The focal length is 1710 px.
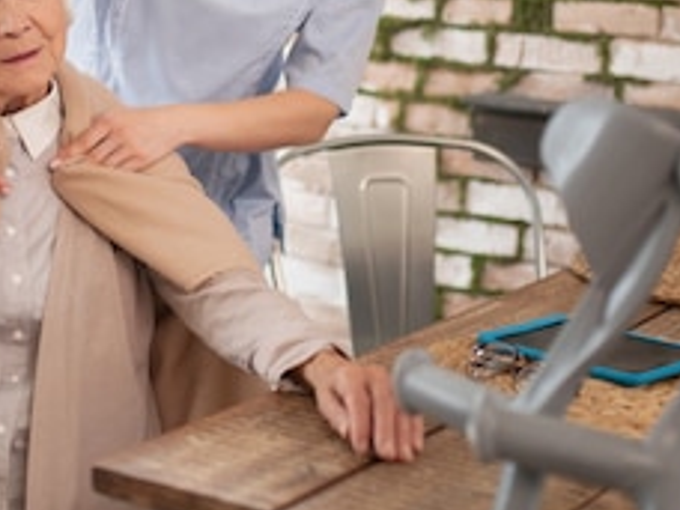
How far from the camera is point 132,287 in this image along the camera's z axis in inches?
74.7

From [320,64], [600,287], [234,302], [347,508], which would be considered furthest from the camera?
[320,64]

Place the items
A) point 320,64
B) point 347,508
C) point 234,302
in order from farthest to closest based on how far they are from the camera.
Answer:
point 320,64
point 234,302
point 347,508

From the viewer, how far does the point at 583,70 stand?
3228mm

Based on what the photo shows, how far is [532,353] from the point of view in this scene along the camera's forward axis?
5.87 ft

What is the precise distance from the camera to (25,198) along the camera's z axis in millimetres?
1867

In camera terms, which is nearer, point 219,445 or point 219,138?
point 219,445

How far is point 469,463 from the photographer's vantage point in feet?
4.88

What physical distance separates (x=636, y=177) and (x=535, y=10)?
230cm

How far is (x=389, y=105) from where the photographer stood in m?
3.39

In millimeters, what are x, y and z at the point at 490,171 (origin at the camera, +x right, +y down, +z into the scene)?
(287, -162, 3316)

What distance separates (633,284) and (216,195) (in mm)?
1353

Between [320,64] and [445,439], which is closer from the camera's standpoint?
[445,439]

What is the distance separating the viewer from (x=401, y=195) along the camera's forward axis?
259 cm

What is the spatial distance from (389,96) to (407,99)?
4 centimetres

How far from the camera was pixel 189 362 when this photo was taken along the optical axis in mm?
1936

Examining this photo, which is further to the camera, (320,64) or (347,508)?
(320,64)

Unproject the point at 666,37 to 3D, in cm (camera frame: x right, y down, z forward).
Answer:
(59, -40, 314)

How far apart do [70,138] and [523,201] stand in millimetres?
1561

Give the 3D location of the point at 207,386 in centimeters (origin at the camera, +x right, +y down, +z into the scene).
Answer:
(-15, 15, 192)

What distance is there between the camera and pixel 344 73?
2.28m

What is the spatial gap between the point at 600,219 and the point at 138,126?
983 mm

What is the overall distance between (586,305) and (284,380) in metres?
0.64
